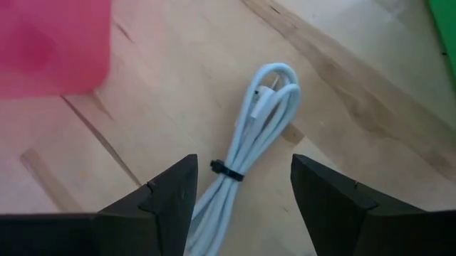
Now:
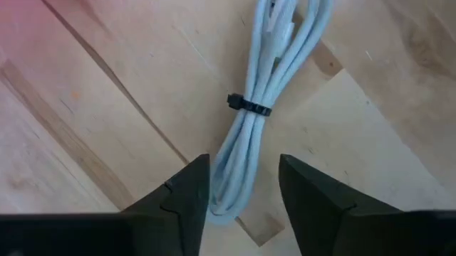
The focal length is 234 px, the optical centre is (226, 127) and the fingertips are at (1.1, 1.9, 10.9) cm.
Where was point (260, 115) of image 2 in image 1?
[235, 180]
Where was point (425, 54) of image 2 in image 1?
[368, 122]
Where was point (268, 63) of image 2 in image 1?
[248, 141]
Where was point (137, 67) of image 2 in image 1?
[135, 145]
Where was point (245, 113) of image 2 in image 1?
[224, 177]
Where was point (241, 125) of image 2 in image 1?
[219, 186]
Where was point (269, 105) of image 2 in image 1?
[243, 173]
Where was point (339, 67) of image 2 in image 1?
[301, 136]
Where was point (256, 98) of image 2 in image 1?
[234, 166]
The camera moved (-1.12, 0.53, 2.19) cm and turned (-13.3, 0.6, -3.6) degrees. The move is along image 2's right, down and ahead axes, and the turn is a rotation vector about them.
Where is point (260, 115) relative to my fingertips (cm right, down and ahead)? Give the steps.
In image 1: (235, 180)
Lens distortion: small
With the camera's turn undone = (235, 180) rotated by (13.3, -0.6, 3.6) degrees = (231, 125)
Shift in x = 231 - 260 = -29 px
Pixels from centre = 231 - 226 = 5 px
Depth = (focal length * move right - pixels from centre * move ahead) / shift = (234 * (-1.12) - 5 * 2.19) / (-29) = (-262.08 - 10.95) / (-29) = -273.03 / (-29) = 9.4 cm
Right of the camera = (x - centre x) * depth / focal length = (260 - 226) * 9.4 / 234 = 1.4 cm
Down from the camera = (y - centre y) * depth / focal length = (115 - 127) * 9.4 / 234 = -0.5 cm
Offset = (right, down, depth) - fingertips = (1.4, -0.5, 9.4) - (1.1, 1.9, 10.9) = (0.3, -2.4, -1.5) cm
Would closing now pinch that exact spot? no
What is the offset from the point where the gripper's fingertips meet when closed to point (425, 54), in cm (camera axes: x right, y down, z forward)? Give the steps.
In image 1: (368, 122)
Lens distortion: small
With the camera's turn undone = (368, 122) rotated by (13.3, -0.6, 3.6) degrees = (370, 76)
Shift in x = 370 - 425 = -55 px
Pixels from centre = 370 - 226 = 144 px
Depth = (focal length * move right - pixels from centre * move ahead) / shift = (234 * (-1.12) - 144 * 2.19) / (-55) = (-262.08 - 315.36) / (-55) = -577.44 / (-55) = 10.5 cm
Right of the camera ~ 9.1 cm
Down from the camera ~ -3.3 cm
Offset = (right, down, depth) - fingertips = (9.1, -3.3, 10.5) - (1.1, 1.9, 10.9) = (8.0, -5.2, -0.4) cm
Would closing now pinch that exact spot? no
